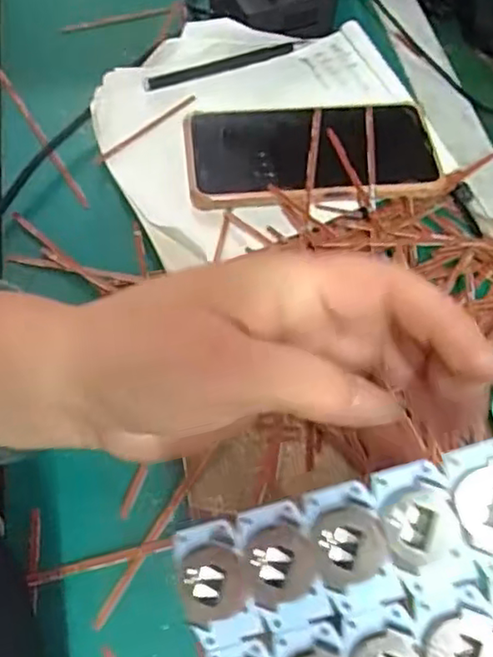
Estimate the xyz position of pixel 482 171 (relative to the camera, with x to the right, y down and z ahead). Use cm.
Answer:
(16.0, -10.7, 43.9)

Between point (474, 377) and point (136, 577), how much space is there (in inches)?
7.32

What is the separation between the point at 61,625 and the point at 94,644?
17mm

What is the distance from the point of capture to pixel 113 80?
1.418 feet

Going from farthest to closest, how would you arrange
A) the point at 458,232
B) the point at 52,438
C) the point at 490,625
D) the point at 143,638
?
the point at 458,232 → the point at 143,638 → the point at 52,438 → the point at 490,625

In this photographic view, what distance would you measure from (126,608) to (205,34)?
369mm

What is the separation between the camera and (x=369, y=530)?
161mm

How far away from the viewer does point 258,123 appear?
0.434 metres

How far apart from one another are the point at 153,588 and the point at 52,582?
45mm

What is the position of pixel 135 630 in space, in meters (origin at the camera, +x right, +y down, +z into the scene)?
(-0.049, 0.134, 0.297)

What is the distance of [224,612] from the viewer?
0.552 feet

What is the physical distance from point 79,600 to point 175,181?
0.241 m

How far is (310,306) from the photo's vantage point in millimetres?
210

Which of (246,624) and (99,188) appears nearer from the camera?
(246,624)

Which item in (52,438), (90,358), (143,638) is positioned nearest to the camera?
(90,358)

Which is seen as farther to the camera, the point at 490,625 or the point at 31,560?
the point at 31,560

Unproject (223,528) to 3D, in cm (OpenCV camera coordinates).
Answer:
(-0.6, 5.1, 17.1)

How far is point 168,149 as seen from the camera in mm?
419

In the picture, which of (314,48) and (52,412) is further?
(314,48)

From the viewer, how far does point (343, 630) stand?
0.164 metres

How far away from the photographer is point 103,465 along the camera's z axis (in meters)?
0.324

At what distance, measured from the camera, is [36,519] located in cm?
31.0
